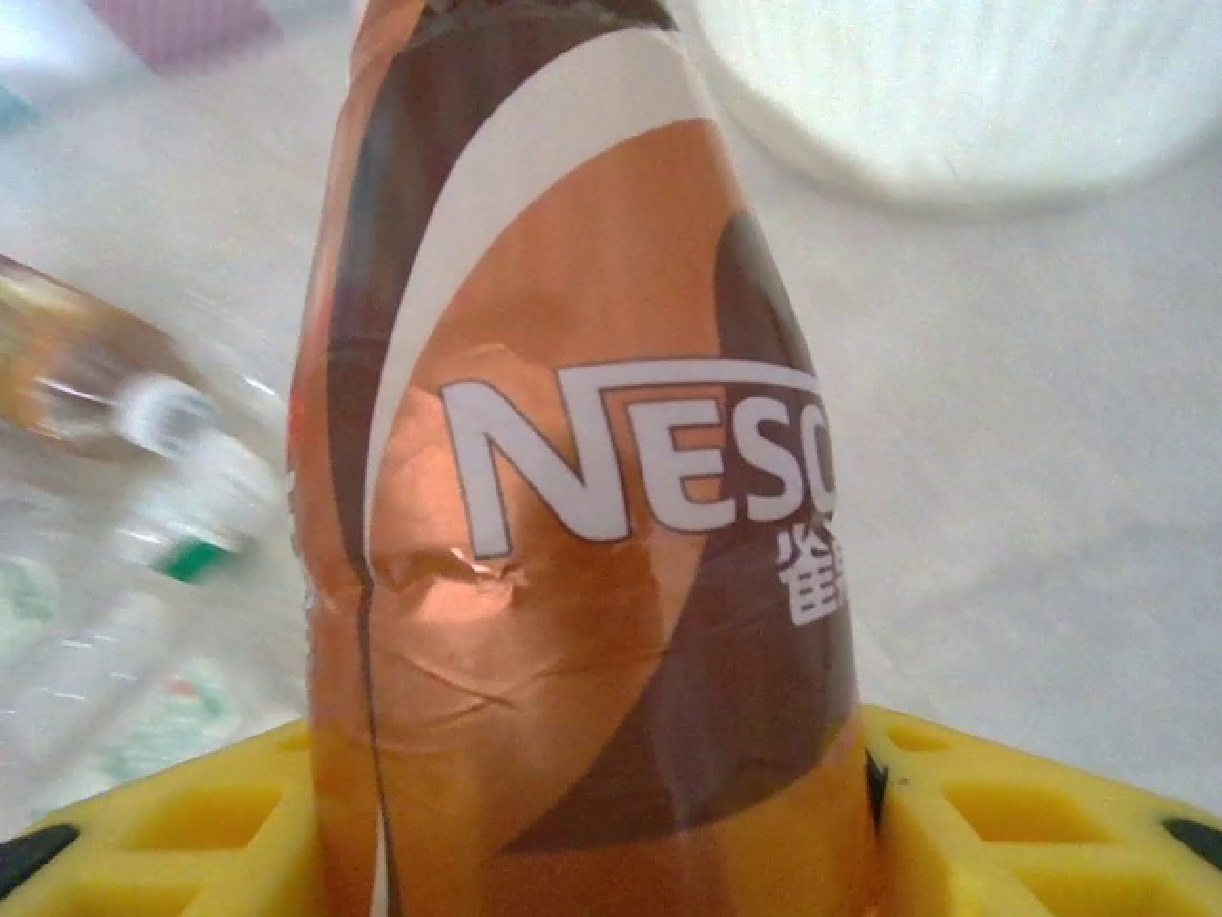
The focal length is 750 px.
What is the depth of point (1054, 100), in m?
0.218
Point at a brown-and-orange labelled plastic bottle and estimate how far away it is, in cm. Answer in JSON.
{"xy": [583, 686], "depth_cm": 5.7}
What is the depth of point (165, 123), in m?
0.425
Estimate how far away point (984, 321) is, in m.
0.263
